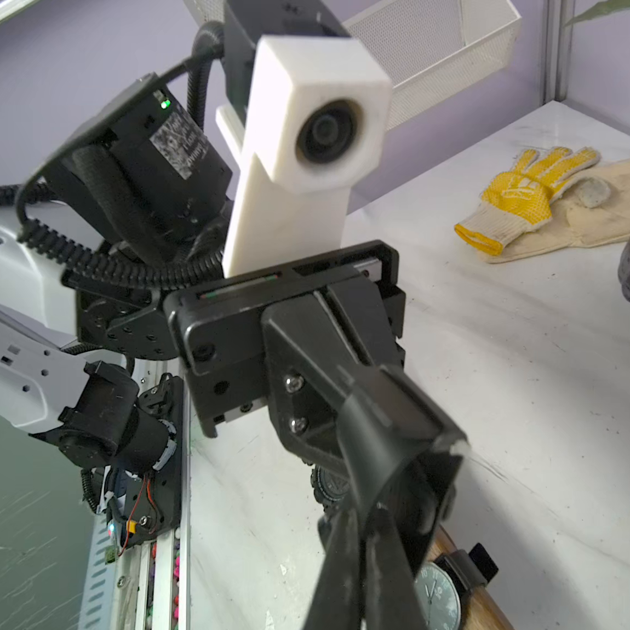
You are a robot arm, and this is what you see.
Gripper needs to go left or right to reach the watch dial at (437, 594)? right
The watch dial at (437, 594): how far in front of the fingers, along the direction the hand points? 68 millimetres
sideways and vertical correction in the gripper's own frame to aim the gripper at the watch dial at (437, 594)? right: 46 millimetres and down: 149 millimetres
